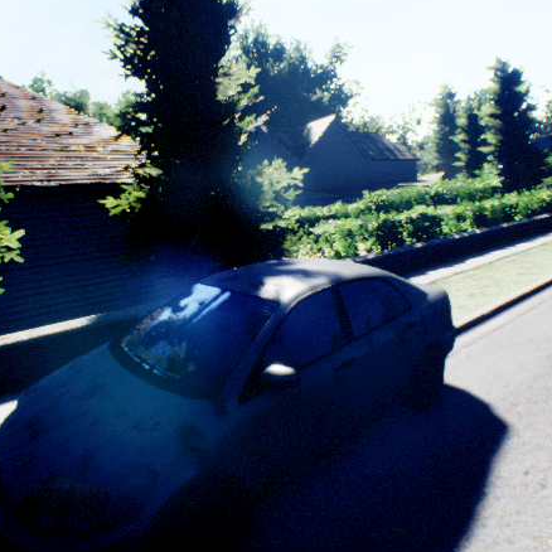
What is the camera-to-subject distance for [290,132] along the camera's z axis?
41.9 meters

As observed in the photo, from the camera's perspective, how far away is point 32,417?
284 centimetres

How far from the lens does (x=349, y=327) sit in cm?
378

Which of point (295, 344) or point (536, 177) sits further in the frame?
point (536, 177)

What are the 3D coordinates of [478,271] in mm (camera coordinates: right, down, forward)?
(5398, -204, 11697)

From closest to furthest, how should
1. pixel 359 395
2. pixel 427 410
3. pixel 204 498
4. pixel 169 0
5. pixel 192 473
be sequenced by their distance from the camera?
1. pixel 192 473
2. pixel 204 498
3. pixel 359 395
4. pixel 427 410
5. pixel 169 0

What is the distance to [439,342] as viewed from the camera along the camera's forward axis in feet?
15.7

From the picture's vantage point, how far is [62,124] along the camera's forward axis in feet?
37.4

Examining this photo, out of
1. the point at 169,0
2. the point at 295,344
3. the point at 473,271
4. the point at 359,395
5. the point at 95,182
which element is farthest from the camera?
the point at 473,271

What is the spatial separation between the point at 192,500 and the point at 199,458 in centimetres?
25

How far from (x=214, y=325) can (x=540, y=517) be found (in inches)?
103

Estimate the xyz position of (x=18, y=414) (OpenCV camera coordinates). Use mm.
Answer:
(-1939, 1026, 2942)

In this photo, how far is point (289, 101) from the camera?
54158 mm

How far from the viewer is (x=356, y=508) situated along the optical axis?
3.31 metres

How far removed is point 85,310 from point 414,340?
855cm

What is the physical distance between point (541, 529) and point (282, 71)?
57.9m

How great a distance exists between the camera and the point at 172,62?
8.23 metres

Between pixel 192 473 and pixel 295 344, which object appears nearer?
pixel 192 473

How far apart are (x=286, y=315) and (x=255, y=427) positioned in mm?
884

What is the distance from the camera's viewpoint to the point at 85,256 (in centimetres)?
998

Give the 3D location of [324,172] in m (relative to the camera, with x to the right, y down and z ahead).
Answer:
(4.63, -10.45, 39.83)

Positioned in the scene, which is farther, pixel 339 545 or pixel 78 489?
pixel 339 545

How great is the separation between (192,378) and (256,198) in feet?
19.9
